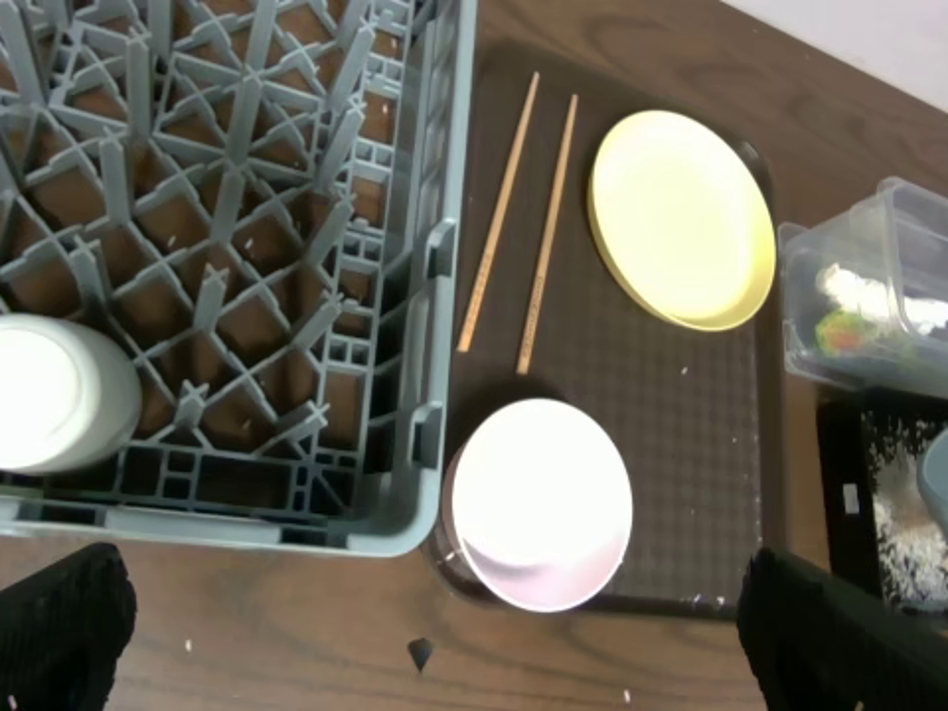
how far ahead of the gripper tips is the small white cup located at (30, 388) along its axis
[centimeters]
13.3 cm.

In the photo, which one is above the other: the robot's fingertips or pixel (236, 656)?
The robot's fingertips.

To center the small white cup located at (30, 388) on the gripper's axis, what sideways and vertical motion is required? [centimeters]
14.5 cm to the left, then 4.1 cm down.

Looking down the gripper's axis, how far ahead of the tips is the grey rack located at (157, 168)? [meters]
0.303 m.

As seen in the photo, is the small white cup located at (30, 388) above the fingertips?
Yes.

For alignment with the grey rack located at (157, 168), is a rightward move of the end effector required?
No.

